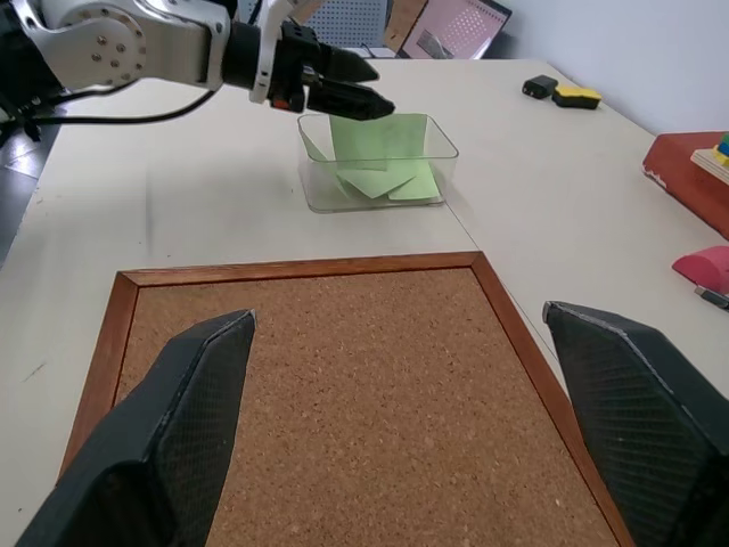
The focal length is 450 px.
**Can you tell me which is farther away, pixel (x=635, y=525) or pixel (x=497, y=429)?**
pixel (x=497, y=429)

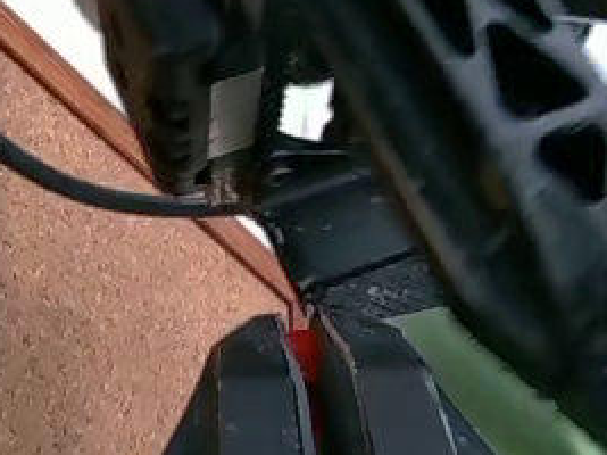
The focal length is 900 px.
**Can you tell me which is farther away, pixel (x=139, y=80) or pixel (x=542, y=199)?**
pixel (x=139, y=80)

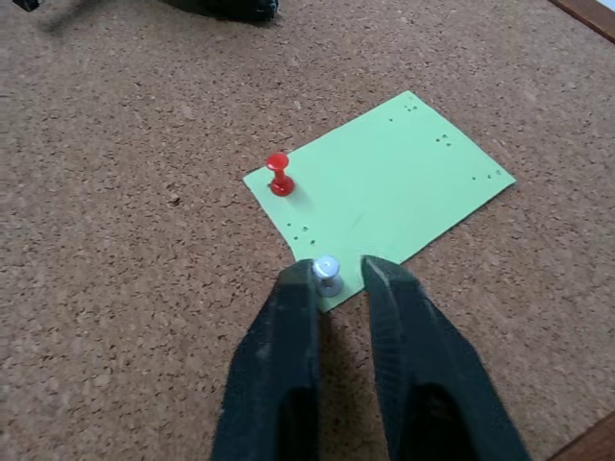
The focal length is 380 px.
**Can you tell me which is farther away, pixel (x=129, y=59) or pixel (x=273, y=295)?**
pixel (x=129, y=59)

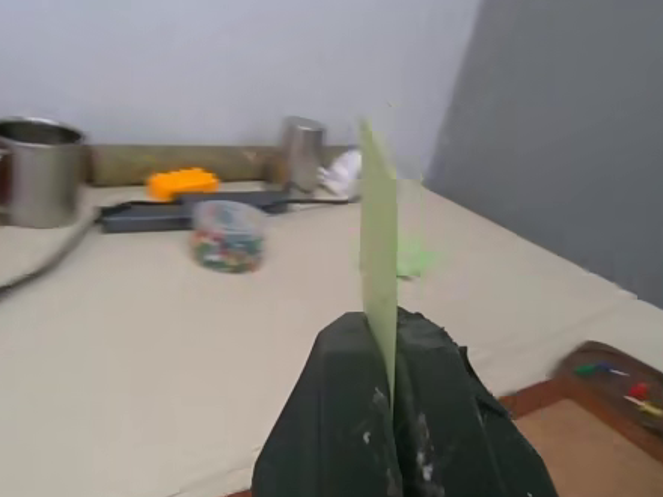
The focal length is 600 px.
**Can you tell me which is farther away, pixel (x=342, y=184) or pixel (x=454, y=455)?**
pixel (x=342, y=184)

